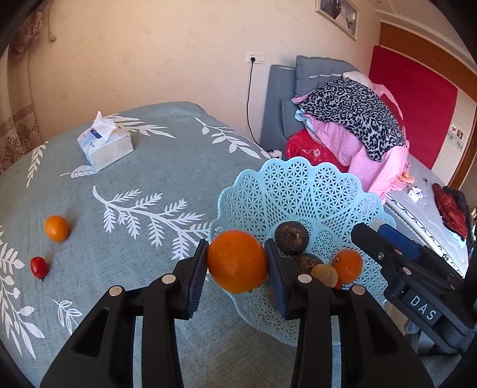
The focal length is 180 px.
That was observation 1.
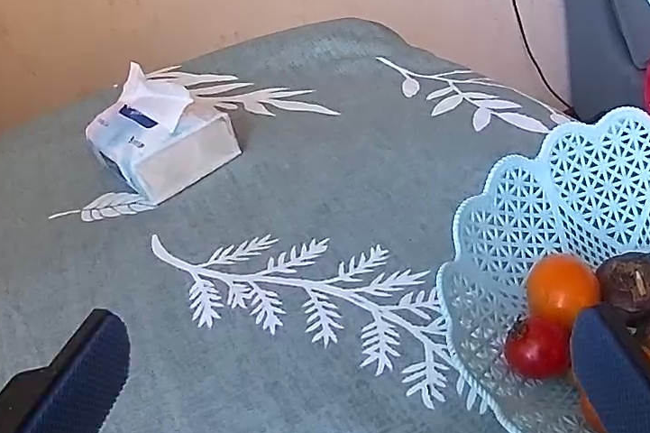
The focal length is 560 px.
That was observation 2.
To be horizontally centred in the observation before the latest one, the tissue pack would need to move right.
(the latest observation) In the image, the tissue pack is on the left.
